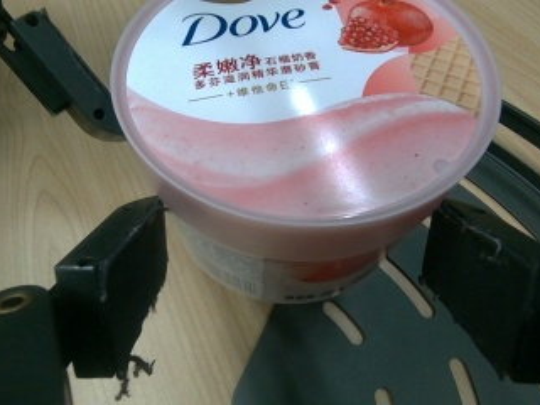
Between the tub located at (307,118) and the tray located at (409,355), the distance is 15.3cm.
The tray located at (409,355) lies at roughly 18.0cm from the camera.
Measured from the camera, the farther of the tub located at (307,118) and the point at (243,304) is the point at (243,304).
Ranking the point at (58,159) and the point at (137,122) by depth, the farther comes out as the point at (58,159).
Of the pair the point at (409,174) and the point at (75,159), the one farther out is the point at (75,159).
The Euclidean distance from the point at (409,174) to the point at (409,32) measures 3.6cm.
